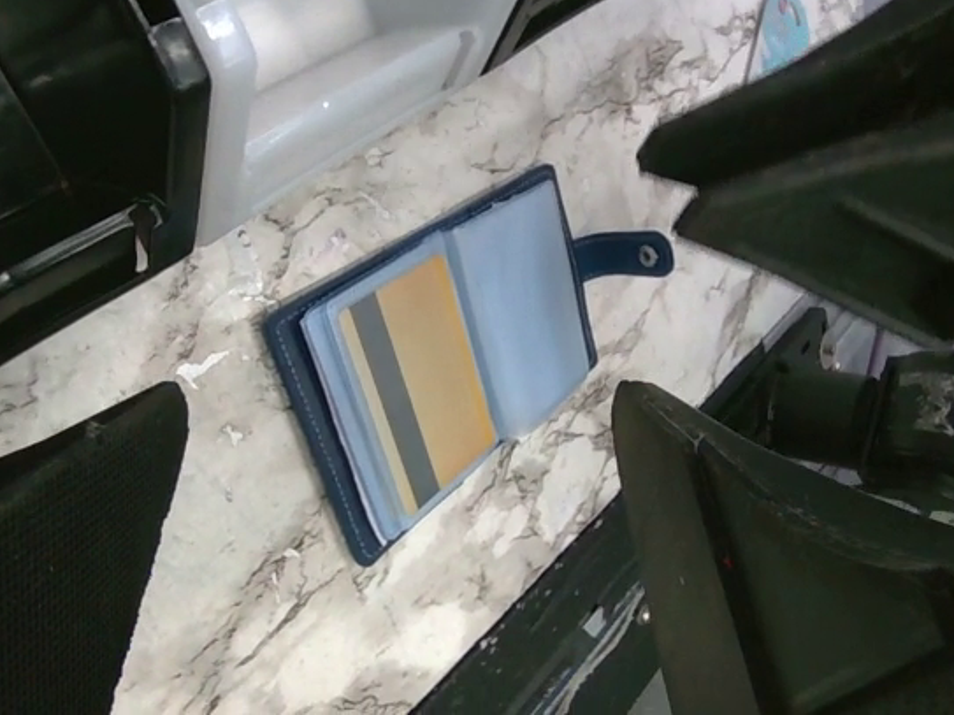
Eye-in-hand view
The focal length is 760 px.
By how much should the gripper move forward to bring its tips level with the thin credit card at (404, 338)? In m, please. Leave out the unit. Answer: 0.088
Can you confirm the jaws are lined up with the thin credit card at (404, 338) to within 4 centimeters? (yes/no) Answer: no
